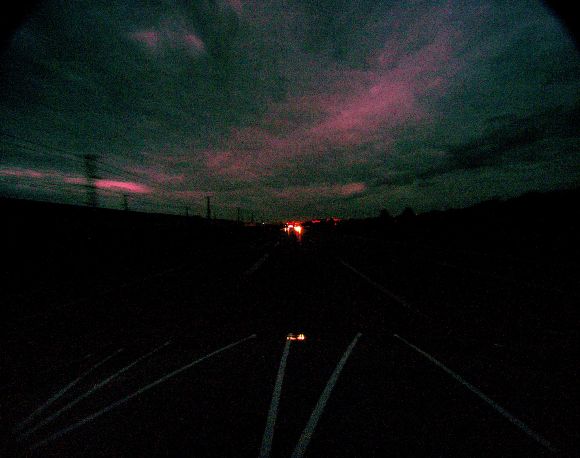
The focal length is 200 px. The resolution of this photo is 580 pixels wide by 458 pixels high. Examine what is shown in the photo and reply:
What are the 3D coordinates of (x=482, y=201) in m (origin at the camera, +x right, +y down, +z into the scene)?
(40.14, -6.25, 42.77)

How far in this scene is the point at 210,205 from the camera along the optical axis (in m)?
75.1

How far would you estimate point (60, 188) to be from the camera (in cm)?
3033

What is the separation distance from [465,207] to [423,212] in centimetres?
1644

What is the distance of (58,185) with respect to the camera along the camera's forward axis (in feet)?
99.1

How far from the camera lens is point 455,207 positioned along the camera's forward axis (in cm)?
5516

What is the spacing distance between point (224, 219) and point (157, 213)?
3174 cm

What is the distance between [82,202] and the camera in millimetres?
30463

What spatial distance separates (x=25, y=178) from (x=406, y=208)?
79377 millimetres

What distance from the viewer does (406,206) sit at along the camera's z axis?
65845mm

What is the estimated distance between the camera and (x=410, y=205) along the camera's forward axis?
65.4 metres

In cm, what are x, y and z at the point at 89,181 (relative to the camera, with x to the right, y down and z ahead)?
(-3055, -750, 3083)

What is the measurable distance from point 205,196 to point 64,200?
43713 millimetres

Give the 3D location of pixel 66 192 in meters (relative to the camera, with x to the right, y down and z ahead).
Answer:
(-35.25, -6.12, 31.98)

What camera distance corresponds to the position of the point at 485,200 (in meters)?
47.0

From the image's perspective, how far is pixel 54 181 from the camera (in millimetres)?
25800
